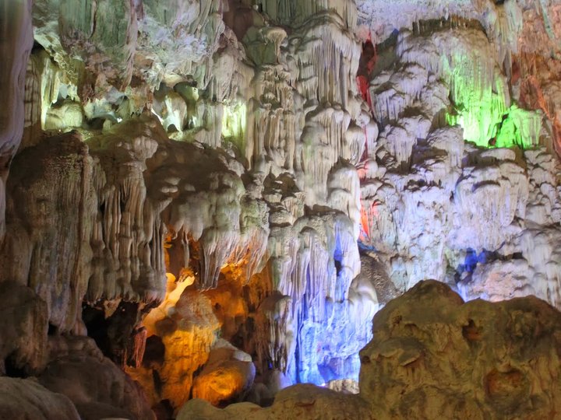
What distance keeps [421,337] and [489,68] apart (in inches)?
440

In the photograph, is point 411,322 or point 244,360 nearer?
point 411,322

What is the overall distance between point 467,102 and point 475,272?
377 centimetres

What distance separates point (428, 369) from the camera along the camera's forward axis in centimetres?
439

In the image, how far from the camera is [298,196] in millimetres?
11078

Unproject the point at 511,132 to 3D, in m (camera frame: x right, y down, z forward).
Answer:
(4.89, -1.64, 14.20)

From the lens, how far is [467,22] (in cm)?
1453

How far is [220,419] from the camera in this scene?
15.6 feet

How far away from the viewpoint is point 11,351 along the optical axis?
5.70m

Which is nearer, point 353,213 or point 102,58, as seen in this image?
point 102,58

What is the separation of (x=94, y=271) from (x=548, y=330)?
4949 mm

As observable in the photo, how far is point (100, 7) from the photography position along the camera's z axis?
7.52 meters

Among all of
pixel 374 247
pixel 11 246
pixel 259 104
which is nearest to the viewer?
pixel 11 246

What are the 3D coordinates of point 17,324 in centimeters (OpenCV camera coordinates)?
(-226, 99, 576)

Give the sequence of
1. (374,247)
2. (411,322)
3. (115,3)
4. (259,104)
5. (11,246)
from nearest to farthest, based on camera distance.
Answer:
(411,322)
(11,246)
(115,3)
(259,104)
(374,247)

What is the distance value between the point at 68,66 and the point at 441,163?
7535 mm

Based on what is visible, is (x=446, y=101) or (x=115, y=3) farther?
(x=446, y=101)

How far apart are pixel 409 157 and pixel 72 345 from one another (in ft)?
28.1

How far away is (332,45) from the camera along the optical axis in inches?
480

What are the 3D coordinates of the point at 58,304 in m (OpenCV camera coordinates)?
(-2.24, 0.96, 6.78)

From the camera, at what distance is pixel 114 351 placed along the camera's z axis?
8.47 metres

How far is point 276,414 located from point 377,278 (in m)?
8.25

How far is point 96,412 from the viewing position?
5.65m
